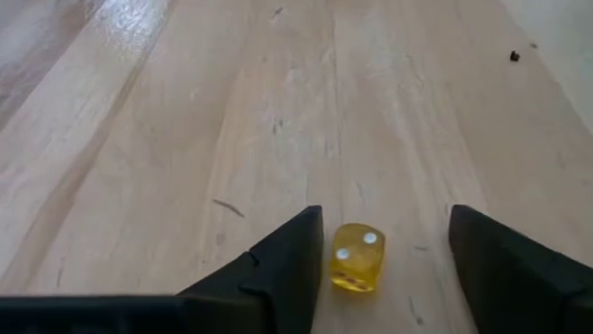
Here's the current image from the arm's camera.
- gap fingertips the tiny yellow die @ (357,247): 1.6 centimeters
